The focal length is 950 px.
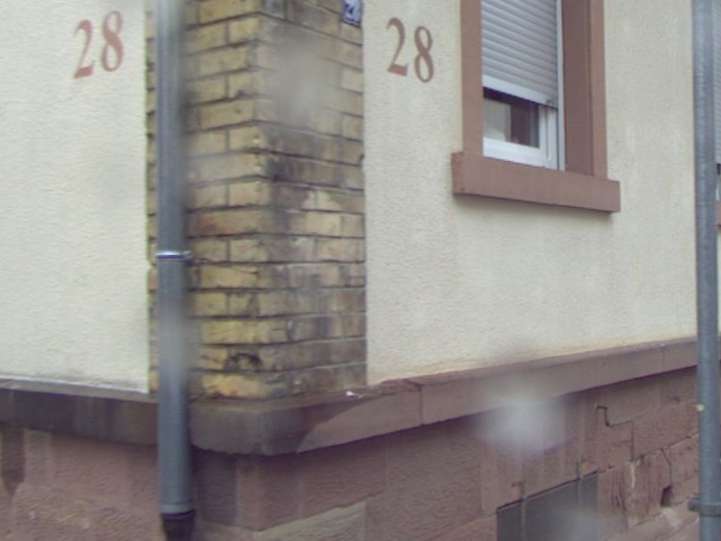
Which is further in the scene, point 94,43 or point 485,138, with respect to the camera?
point 485,138

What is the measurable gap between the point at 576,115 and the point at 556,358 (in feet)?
4.30

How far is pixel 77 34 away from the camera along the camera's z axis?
3501 mm

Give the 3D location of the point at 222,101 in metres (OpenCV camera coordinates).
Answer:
(-0.42, -0.50, 2.96)

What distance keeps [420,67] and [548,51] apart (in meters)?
1.38

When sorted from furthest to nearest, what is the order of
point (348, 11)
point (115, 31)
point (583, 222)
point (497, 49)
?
point (583, 222) → point (497, 49) → point (115, 31) → point (348, 11)

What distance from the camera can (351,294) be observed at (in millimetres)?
3185

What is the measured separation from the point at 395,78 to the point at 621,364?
200cm

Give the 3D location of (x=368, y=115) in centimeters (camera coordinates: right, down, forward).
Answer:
(3, -51, 325)

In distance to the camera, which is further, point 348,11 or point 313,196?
point 348,11

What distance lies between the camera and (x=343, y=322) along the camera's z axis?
314cm

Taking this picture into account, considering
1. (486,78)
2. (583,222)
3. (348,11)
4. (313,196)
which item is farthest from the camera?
(583,222)

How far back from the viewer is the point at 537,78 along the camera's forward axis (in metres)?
4.60

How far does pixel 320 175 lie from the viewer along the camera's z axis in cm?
304

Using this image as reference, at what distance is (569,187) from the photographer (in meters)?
4.37

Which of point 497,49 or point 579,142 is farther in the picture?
point 579,142

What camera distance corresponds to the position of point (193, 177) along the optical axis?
9.82 ft

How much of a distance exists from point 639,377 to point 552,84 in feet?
5.06

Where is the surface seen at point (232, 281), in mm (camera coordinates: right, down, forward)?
(-386, 33, 2923)

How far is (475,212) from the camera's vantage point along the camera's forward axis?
12.7ft

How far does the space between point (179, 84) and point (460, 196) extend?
126 cm

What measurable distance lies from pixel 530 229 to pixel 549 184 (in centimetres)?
22

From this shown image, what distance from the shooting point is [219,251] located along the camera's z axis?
2938 mm
